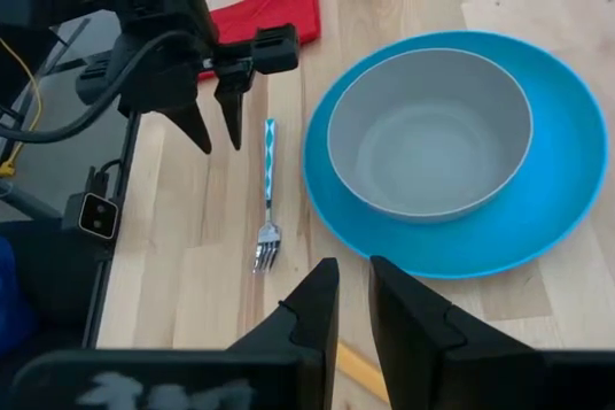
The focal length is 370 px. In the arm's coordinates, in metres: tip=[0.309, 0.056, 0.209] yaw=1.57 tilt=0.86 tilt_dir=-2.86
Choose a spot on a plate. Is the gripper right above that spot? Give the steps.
Plate: pixel (476, 246)
Where the gripper would land: (412, 345)
Error right in the image ≈ 0.059 m
Error up in the image ≈ 0.072 m
Image right, in the arm's axes = (cos(yaw), sin(yaw)) = (cos(1.57), sin(1.57)) = (0.001, 1.000)
Image up, in the arm's axes = (-sin(yaw), cos(yaw)) = (-1.000, 0.001)
Move = error right * image right + error up * image up = 0.059 * (0.001, 1.000) + 0.072 * (-1.000, 0.001) = (-0.072, 0.059) m
Goal = tip + move = (0.309, 0.056) + (-0.072, 0.059) = (0.237, 0.115) m
Distance to move = sqrt((-0.072)^2 + 0.059^2) = 0.093 m
Lined up (within 0.02 m)? 0.093 >= 0.02, so no
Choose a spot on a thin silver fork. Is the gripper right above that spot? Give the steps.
Thin silver fork: pixel (270, 233)
Where the gripper would land: (412, 345)
Error right in the image ≈ -0.124 m
Error up in the image ≈ 0.106 m
Image right, in the arm's axes = (cos(yaw), sin(yaw)) = (cos(1.57), sin(1.57)) = (0.001, 1.000)
Image up, in the arm's axes = (-sin(yaw), cos(yaw)) = (-1.000, 0.001)
Move = error right * image right + error up * image up = -0.124 * (0.001, 1.000) + 0.106 * (-1.000, 0.001) = (-0.106, -0.124) m
Goal = tip + move = (0.309, 0.056) + (-0.106, -0.124) = (0.203, -0.068) m
Distance to move = sqrt((-0.106)^2 + (-0.124)^2) = 0.163 m
Lined up (within 0.02 m)? 0.163 >= 0.02, so no
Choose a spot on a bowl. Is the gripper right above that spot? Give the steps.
Bowl: pixel (430, 128)
Where the gripper would land: (412, 345)
Error right in the image ≈ 0.039 m
Error up in the image ≈ 0.194 m
Image right, in the arm's axes = (cos(yaw), sin(yaw)) = (cos(1.57), sin(1.57)) = (0.001, 1.000)
Image up, in the arm's axes = (-sin(yaw), cos(yaw)) = (-1.000, 0.001)
Move = error right * image right + error up * image up = 0.039 * (0.001, 1.000) + 0.194 * (-1.000, 0.001) = (-0.194, 0.039) m
Goal = tip + move = (0.309, 0.056) + (-0.194, 0.039) = (0.115, 0.095) m
Distance to move = sqrt((-0.194)^2 + 0.039^2) = 0.198 m
Lined up (within 0.02 m)? 0.198 >= 0.02, so no
